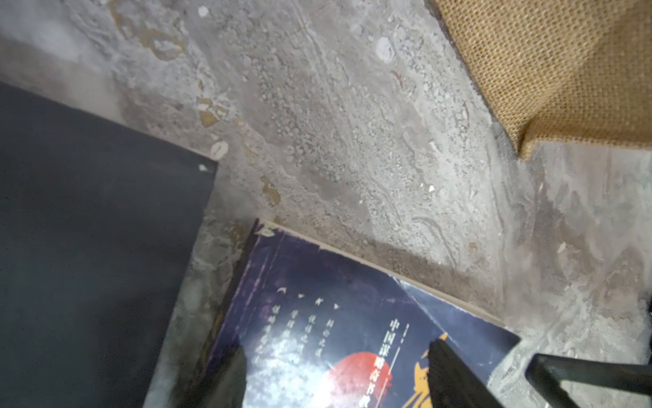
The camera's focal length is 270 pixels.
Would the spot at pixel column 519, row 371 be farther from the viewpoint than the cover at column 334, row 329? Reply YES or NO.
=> YES
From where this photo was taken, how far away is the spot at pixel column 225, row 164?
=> From the viewpoint of this photo, the spot at pixel column 225, row 164 is 0.100 m away.
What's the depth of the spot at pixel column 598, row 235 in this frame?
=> The depth of the spot at pixel column 598, row 235 is 0.242 m.
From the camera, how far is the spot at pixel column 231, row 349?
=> The range from the camera to the spot at pixel column 231, row 349 is 0.090 m.
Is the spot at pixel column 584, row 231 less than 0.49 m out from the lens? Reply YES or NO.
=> YES
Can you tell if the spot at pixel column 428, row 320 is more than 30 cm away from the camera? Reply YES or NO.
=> NO
